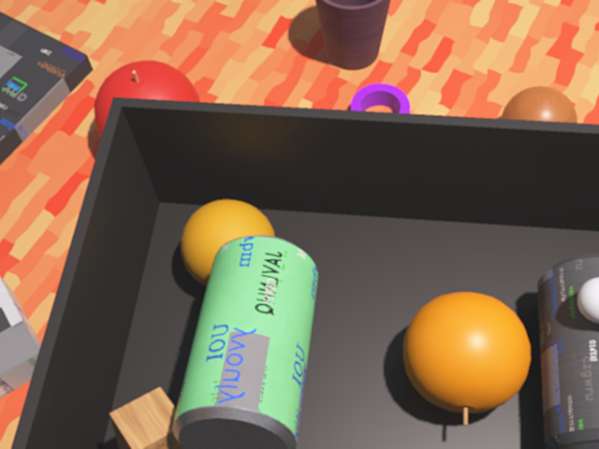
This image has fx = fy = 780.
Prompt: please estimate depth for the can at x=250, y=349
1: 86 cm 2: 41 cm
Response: 2: 41 cm

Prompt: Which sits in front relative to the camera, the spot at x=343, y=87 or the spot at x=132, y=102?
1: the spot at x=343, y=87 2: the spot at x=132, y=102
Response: 2: the spot at x=132, y=102

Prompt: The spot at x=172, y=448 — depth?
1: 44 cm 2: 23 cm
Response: 1: 44 cm

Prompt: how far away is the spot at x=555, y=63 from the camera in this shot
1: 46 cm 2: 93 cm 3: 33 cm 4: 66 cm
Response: 4: 66 cm

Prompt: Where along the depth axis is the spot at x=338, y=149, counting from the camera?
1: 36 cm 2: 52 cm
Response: 2: 52 cm

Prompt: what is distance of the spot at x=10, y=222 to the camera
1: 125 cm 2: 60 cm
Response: 2: 60 cm

